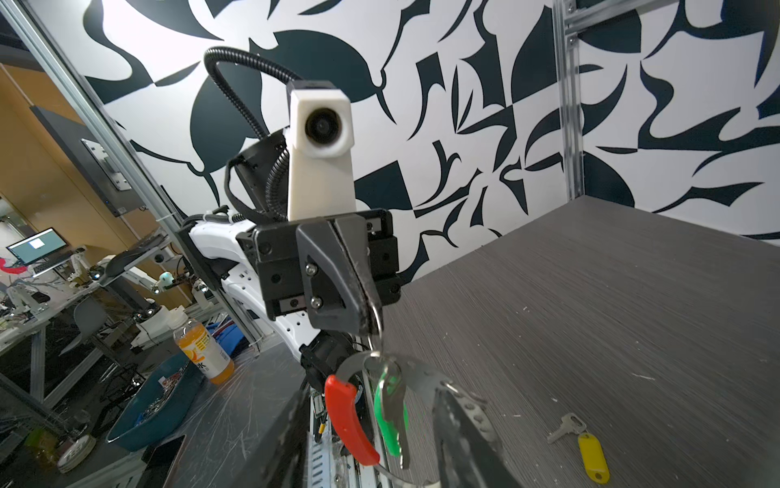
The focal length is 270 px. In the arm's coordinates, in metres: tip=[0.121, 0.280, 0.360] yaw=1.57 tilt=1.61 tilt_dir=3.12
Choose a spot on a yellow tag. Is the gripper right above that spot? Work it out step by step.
Yellow tag: at (594, 461)
Where the gripper would land: below the picture
Error right in the picture ≈ 0.149 m
Error up in the picture ≈ 0.126 m
Picture right, in the arm's axes = (cos(yaw), sin(yaw)) = (cos(1.57), sin(1.57)) = (0.001, 1.000)
Picture up, in the arm's axes = (-sin(yaw), cos(yaw)) = (-1.000, 0.001)
Move = error right × picture right + error up × picture up = 0.149 × (0.001, 1.000) + 0.126 × (-1.000, 0.001) = (-0.126, 0.149) m
New position = tip + move = (0.121, 0.280) + (-0.126, 0.149) = (-0.005, 0.429) m
Distance to move = √((-0.126)² + 0.149²) = 0.195 m
Lined up (within 0.02 m)? 0.195 ≥ 0.02, so no
